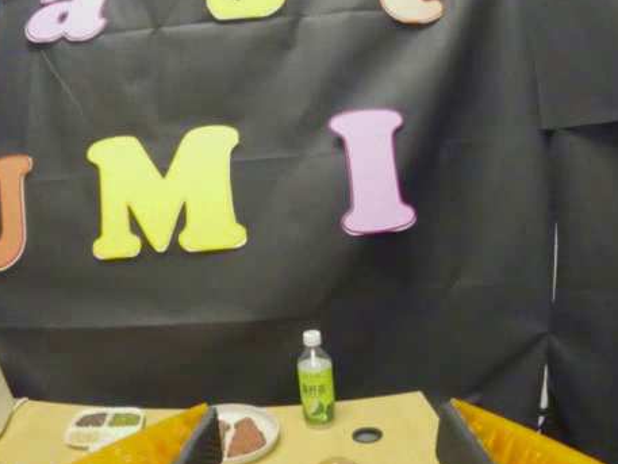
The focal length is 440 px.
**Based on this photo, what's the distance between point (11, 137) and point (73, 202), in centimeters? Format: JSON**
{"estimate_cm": 26.6}

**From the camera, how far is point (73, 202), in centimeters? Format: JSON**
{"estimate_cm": 89.4}

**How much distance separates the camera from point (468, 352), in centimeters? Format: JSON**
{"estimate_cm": 101.5}

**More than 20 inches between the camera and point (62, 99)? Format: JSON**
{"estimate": true}

